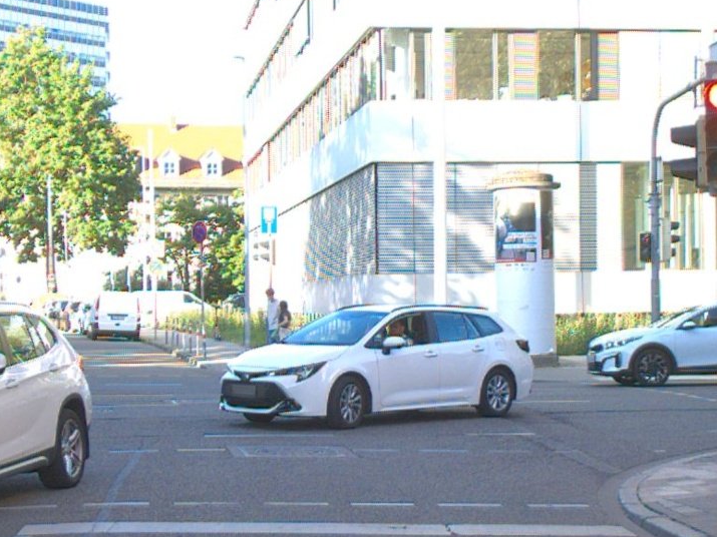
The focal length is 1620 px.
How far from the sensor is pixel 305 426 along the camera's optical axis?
64.6 feet

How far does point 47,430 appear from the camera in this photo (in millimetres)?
12982

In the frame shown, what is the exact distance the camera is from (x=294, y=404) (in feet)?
63.4

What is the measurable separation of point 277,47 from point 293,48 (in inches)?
210

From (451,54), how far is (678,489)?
35.0m

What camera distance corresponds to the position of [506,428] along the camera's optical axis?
63.0 ft

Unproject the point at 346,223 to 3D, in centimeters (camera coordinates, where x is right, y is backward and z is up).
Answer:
(-41, -5326, 139)

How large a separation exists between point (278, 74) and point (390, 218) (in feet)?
101

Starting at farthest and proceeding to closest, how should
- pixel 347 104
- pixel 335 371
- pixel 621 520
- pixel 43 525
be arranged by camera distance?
pixel 347 104 > pixel 335 371 > pixel 621 520 > pixel 43 525

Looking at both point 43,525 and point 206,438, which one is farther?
point 206,438

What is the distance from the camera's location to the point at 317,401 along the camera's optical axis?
19245mm

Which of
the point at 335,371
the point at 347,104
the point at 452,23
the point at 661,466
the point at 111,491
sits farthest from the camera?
the point at 347,104

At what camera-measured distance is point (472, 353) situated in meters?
20.9

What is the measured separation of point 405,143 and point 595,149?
5.71 meters

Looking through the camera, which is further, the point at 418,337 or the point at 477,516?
the point at 418,337

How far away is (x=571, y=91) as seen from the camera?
51625 millimetres

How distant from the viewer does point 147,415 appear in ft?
71.4

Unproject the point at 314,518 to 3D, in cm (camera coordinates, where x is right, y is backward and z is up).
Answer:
(-32, -1174, -174)

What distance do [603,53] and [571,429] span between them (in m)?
30.7

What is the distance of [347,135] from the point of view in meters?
51.7

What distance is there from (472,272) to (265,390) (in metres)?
28.2

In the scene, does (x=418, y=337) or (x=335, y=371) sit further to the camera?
(x=418, y=337)

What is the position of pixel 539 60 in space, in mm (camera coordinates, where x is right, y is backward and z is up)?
(5934, -53589, 6524)
